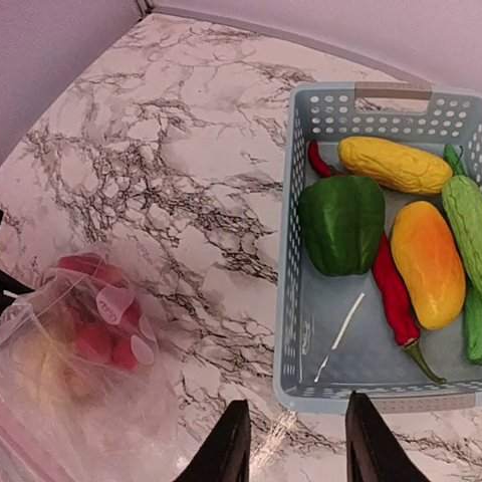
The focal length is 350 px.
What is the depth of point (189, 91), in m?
0.458
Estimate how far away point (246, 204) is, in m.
0.375
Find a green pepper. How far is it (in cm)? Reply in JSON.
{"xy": [341, 208], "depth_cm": 27.8}
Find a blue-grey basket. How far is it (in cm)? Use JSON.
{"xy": [328, 112], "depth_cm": 34.9}
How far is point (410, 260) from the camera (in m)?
0.285
